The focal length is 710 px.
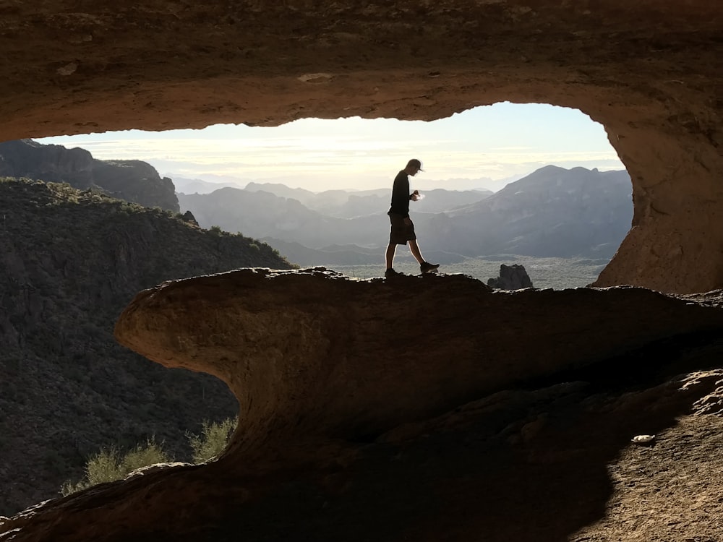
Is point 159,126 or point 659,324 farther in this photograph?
point 159,126

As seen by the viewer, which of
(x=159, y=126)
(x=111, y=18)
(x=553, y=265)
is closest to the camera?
(x=111, y=18)

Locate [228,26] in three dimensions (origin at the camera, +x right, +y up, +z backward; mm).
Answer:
(-1189, 2194, -6352)

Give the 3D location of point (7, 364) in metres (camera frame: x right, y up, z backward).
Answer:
(-13.30, -3.52, -26.62)

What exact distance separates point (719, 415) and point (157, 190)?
2394 inches

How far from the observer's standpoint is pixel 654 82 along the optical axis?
8.79m

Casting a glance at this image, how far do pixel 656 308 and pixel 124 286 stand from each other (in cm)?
2915

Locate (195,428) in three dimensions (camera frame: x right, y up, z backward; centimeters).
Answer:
(-651, -620, -2781)

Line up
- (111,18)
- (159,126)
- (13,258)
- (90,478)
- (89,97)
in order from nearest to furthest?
1. (111,18)
2. (89,97)
3. (159,126)
4. (90,478)
5. (13,258)

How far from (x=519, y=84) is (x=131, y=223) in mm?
29311

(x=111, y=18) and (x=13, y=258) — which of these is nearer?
(x=111, y=18)

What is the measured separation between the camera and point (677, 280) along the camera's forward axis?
11844 millimetres

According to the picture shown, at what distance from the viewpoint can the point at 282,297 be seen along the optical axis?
24.1 ft

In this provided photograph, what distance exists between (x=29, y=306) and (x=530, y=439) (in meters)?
29.0

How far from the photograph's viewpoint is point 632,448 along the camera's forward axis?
4625 mm

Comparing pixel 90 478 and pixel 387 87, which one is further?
pixel 90 478

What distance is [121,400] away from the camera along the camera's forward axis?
1074 inches

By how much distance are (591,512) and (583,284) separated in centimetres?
4220

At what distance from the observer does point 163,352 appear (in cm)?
781

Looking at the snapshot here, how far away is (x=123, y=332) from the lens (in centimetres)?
788

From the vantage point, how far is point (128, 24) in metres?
6.16

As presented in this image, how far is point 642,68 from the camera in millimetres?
8320

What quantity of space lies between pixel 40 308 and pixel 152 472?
25731mm
